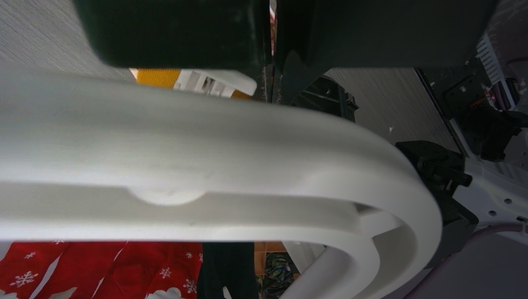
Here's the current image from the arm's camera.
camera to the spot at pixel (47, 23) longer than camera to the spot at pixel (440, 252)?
yes
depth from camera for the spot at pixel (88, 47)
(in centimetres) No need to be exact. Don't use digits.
forty-seven centimetres
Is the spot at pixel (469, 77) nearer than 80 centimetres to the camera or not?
yes
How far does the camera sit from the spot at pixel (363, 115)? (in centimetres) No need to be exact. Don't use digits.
fifty-seven centimetres
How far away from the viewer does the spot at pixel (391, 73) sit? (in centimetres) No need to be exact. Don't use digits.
fifty-three centimetres
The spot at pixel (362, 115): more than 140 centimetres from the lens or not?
no
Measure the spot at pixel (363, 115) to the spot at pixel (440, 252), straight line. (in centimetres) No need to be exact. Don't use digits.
thirty-nine centimetres
